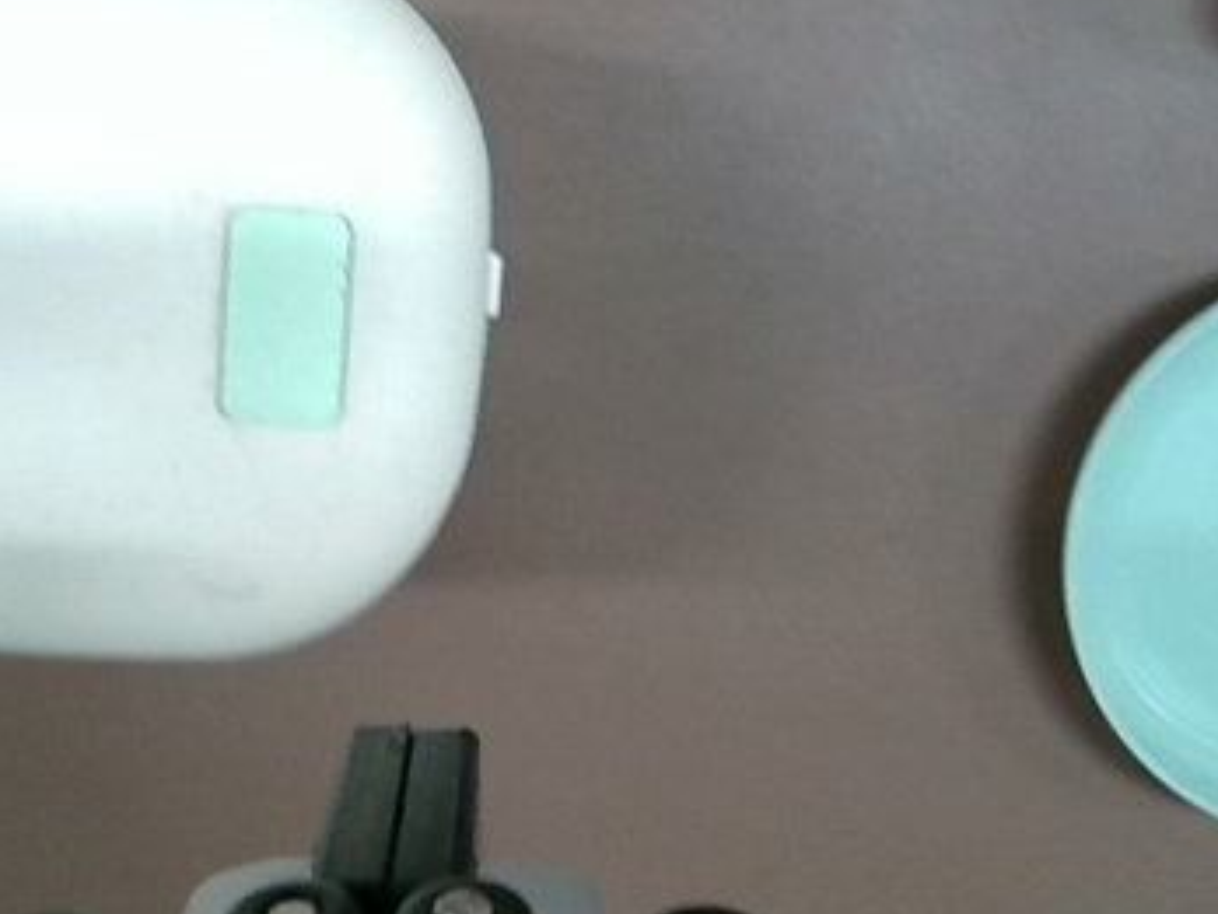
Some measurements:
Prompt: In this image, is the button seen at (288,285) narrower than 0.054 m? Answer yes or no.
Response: yes

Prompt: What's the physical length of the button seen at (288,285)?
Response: My estimate is 0.044 m.

